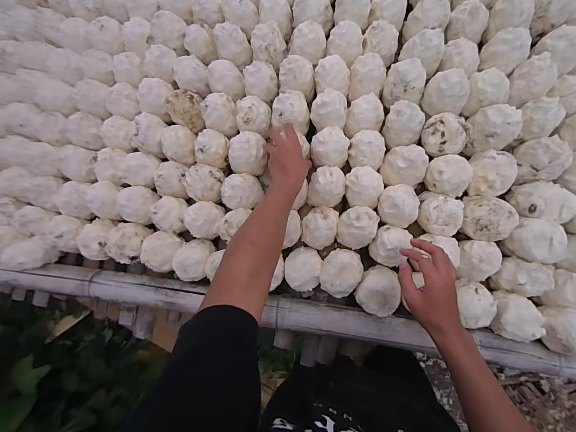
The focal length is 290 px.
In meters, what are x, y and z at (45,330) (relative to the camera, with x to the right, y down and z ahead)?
(-1.109, 0.524, 1.316)

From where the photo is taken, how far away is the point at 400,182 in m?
0.618

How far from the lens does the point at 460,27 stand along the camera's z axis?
0.618 m

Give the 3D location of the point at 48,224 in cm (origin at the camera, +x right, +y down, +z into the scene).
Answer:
(-58.1, 2.1, 70.0)

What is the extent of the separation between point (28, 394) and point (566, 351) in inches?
67.87

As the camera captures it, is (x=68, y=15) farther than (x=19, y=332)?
No

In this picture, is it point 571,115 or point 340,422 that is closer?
point 340,422

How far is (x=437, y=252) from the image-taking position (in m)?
0.479

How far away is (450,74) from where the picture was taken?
1.890 ft

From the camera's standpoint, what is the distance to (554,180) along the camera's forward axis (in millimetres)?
587

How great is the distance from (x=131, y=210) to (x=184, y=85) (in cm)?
32.0

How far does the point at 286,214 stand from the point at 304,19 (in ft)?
1.608

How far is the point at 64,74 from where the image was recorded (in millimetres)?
739

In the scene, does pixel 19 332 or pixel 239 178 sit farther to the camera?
pixel 19 332

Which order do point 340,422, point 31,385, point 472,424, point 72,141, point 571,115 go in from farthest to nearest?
point 31,385, point 72,141, point 571,115, point 472,424, point 340,422

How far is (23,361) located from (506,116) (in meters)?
1.774

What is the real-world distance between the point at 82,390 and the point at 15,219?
3.247 ft

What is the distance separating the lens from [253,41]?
0.671 metres

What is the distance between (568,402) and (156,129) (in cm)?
165.5

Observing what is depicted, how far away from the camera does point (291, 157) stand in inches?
22.95

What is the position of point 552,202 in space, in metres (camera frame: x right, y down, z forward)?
(0.500, -0.025, 0.545)

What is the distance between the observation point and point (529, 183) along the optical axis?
23.16 inches

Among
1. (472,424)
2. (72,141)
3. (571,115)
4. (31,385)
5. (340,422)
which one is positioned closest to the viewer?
(340,422)
